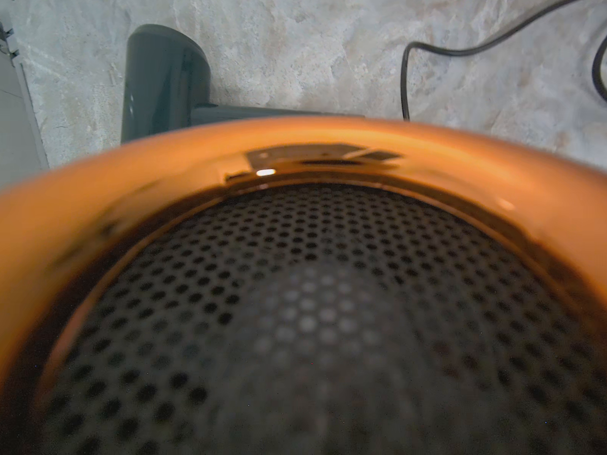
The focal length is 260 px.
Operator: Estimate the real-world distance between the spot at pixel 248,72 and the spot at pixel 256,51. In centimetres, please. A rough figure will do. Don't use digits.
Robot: two centimetres
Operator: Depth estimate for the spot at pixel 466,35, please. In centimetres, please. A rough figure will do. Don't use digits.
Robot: twenty-three centimetres
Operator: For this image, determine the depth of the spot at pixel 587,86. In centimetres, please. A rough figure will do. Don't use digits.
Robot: twenty-one centimetres
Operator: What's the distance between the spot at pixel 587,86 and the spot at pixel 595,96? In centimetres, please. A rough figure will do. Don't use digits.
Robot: one centimetre
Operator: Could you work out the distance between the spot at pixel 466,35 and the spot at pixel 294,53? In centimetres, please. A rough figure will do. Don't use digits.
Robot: sixteen centimetres
